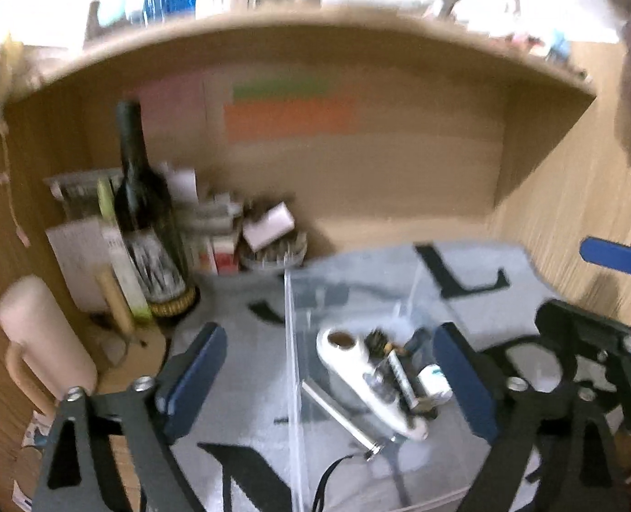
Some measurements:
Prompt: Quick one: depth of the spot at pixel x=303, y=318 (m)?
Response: The spot at pixel x=303, y=318 sits about 0.336 meters away.

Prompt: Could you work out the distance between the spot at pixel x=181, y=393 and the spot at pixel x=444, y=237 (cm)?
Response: Close to 56.7 centimeters.

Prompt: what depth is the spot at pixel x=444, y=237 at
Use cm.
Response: That's 53.8 centimeters.

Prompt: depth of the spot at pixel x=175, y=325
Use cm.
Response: The camera is 30.6 centimeters from the spot at pixel x=175, y=325.

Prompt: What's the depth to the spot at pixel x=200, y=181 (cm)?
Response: Roughly 41.6 centimeters.

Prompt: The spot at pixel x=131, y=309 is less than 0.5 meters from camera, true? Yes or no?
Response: yes

